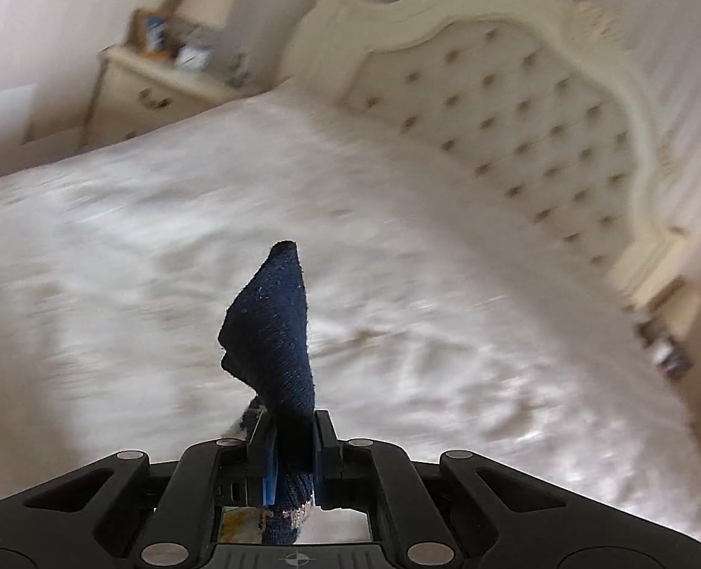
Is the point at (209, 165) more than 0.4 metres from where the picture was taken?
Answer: yes
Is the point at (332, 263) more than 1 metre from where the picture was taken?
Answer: no
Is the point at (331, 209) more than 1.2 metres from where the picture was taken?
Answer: no
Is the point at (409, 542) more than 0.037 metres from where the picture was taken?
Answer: yes
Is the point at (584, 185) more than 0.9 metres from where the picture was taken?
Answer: yes
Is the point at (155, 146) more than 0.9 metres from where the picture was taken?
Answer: no
